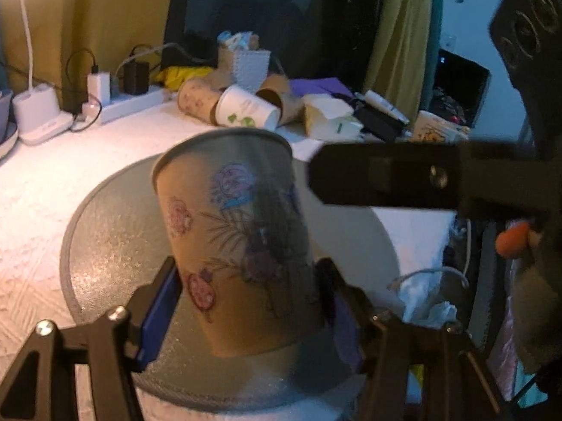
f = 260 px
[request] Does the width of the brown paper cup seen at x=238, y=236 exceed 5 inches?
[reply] No.
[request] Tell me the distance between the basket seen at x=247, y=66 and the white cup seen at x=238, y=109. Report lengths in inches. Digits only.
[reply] 9.0
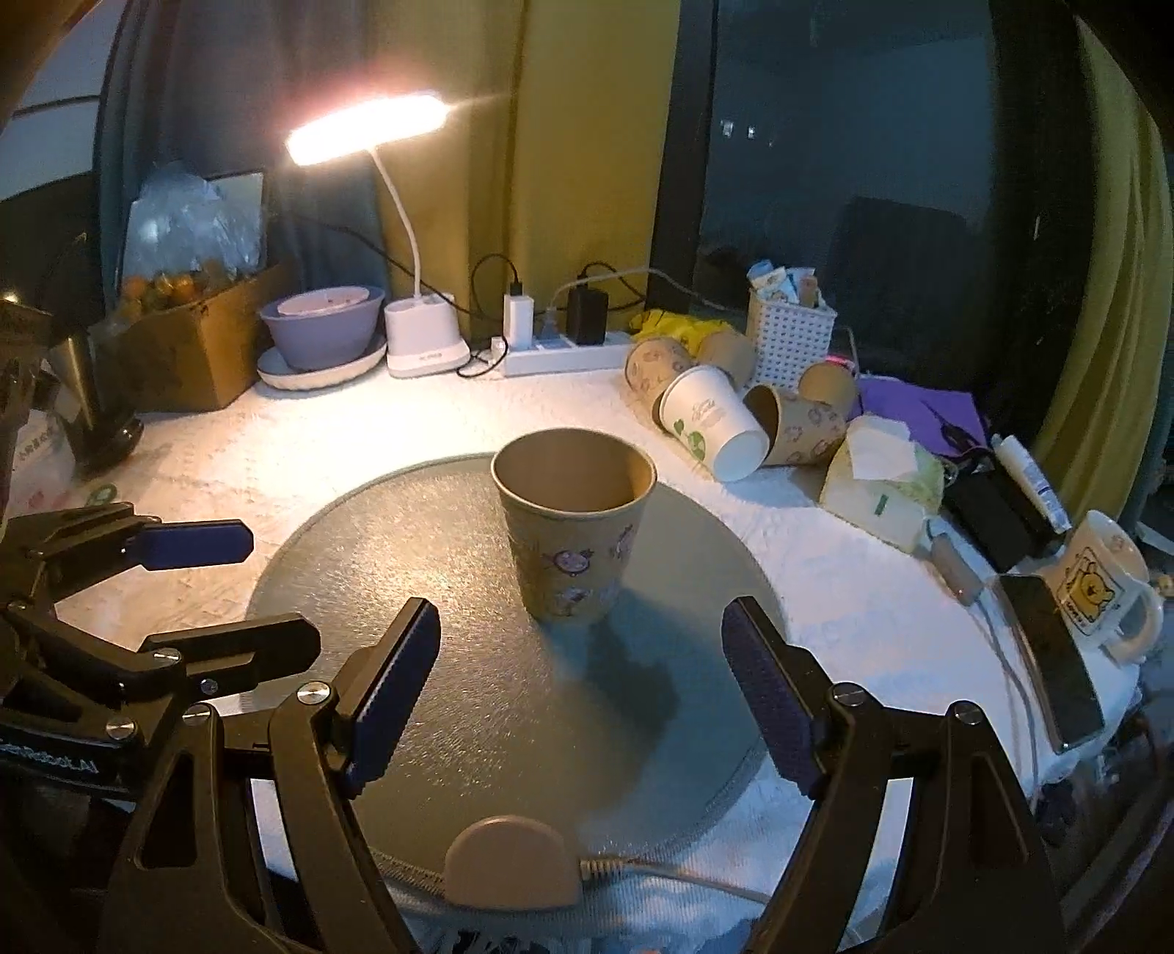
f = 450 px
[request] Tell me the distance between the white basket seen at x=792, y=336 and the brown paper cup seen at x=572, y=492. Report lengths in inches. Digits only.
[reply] 15.5
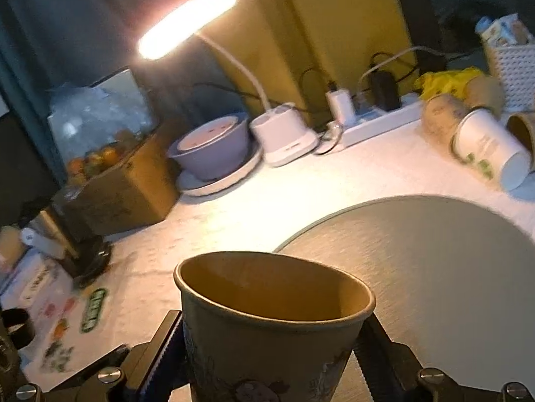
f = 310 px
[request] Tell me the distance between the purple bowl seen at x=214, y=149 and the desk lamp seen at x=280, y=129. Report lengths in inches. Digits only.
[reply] 5.1
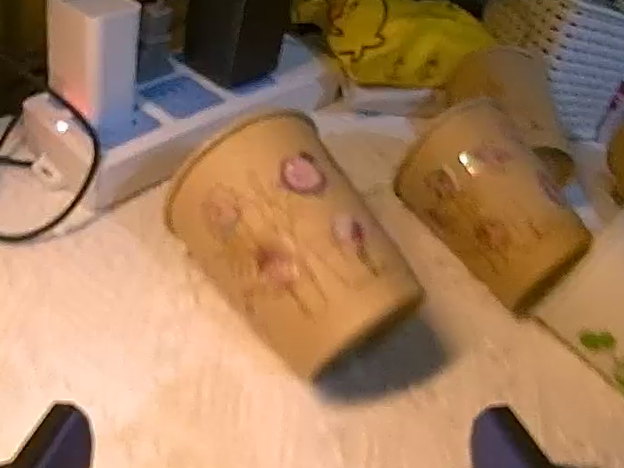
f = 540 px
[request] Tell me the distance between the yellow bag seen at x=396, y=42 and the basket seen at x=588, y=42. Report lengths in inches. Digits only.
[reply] 5.9
